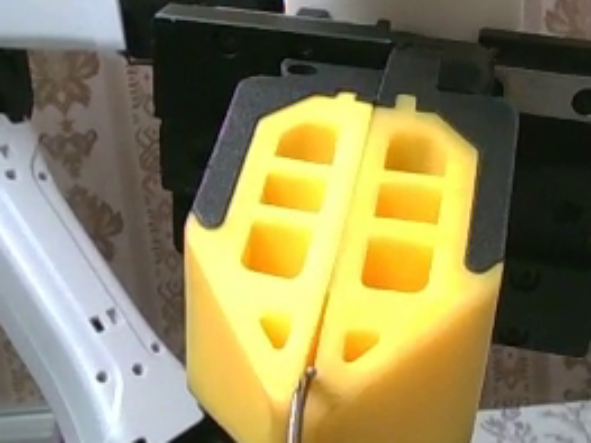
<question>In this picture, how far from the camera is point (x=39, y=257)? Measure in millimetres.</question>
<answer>It's roughly 434 millimetres from the lens.</answer>
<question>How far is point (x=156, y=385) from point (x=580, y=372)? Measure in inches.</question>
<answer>18.7 inches</answer>
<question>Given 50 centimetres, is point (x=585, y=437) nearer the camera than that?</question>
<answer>no</answer>
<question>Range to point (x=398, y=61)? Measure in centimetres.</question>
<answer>Estimated at 16.7 centimetres.</answer>
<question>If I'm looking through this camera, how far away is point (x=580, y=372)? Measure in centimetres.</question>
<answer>78.0 centimetres.</answer>
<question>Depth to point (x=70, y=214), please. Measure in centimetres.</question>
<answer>The depth is 45.9 centimetres.</answer>
